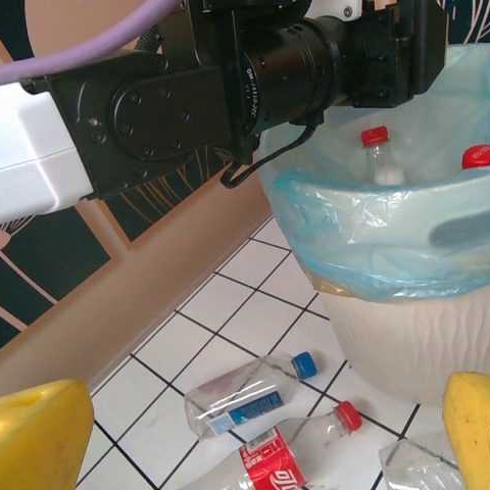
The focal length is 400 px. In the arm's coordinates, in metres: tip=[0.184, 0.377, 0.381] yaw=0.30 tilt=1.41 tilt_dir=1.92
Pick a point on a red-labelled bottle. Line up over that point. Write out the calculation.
Red-labelled bottle: pixel (280, 459)
Spot straight below the gripper: below the image
Gap right in the image ≈ -0.078 m
Gap up in the image ≈ 0.138 m
Image right, in the arm's axes = (cos(yaw), sin(yaw)) = (cos(0.30), sin(0.30)) = (0.955, 0.296)
Image up, in the arm's axes = (-sin(yaw), cos(yaw)) = (-0.296, 0.955)
Move = gap right × image right + gap up × image up = -0.078 × (0.955, 0.296) + 0.138 × (-0.296, 0.955) = (-0.115, 0.109) m
Goal = tip + move = (0.184, 0.377) + (-0.115, 0.109) = (0.069, 0.486) m
Distance to move = √((-0.115)² + 0.109²) = 0.158 m
Lined up before moving (within 0.02 m)? 0.158 ≥ 0.02, so no
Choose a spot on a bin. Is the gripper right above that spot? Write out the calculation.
Bin: pixel (430, 267)
Spot straight below the gripper: below the image
Gap right in the image ≈ 0.083 m
Gap up in the image ≈ 0.160 m
Image right, in the arm's axes = (cos(yaw), sin(yaw)) = (cos(0.30), sin(0.30)) = (0.955, 0.296)
Image up, in the arm's axes = (-sin(yaw), cos(yaw)) = (-0.296, 0.955)
Move = gap right × image right + gap up × image up = 0.083 × (0.955, 0.296) + 0.160 × (-0.296, 0.955) = (0.032, 0.177) m
Goal = tip + move = (0.184, 0.377) + (0.032, 0.177) = (0.216, 0.554) m
Distance to move = √(0.032² + 0.177²) = 0.180 m
Lined up (within 0.02 m)? 0.180 ≥ 0.02, so no
